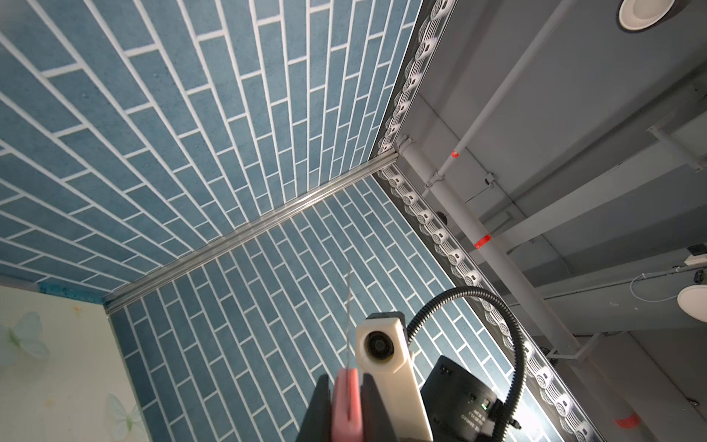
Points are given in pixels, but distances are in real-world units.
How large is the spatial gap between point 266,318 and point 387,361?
590mm

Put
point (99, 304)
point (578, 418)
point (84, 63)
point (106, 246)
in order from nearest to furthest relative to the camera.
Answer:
1. point (84, 63)
2. point (106, 246)
3. point (99, 304)
4. point (578, 418)

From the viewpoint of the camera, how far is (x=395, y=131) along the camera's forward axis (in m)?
0.80

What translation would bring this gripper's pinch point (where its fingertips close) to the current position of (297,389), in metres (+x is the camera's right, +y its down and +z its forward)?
(-0.117, 0.300, 0.541)

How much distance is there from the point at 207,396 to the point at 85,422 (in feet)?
0.77

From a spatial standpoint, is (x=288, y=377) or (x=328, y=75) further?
(x=288, y=377)

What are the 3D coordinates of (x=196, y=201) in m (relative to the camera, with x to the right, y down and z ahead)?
(-0.328, -0.084, 0.551)

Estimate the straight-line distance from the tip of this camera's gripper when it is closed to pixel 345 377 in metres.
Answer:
0.01

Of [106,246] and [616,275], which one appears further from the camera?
[616,275]

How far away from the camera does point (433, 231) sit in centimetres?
82.1

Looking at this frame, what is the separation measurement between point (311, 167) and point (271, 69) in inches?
12.01

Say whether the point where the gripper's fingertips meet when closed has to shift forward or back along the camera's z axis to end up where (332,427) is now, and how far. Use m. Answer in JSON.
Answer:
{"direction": "back", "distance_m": 0.025}

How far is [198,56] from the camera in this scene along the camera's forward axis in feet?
1.09

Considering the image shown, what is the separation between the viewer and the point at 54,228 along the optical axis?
0.41 meters

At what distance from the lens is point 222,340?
25.82 inches

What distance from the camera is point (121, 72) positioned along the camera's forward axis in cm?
30.2

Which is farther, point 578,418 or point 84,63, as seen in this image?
point 578,418

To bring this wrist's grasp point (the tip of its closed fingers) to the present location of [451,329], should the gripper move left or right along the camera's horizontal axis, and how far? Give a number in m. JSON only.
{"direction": "right", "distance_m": 0.314}

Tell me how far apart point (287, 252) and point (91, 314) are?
452 mm

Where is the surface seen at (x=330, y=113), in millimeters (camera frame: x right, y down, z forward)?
(-31, -269, 558)

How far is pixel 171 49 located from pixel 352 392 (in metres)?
0.42

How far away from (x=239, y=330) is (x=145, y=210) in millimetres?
351

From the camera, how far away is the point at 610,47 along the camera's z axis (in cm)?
148.6

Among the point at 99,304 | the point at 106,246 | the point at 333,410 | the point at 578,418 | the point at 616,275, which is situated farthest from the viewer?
the point at 616,275

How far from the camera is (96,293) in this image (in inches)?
23.70

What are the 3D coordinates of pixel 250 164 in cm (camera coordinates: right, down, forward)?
(-20.8, -16.0, 55.2)

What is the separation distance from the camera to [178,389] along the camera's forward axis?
610mm
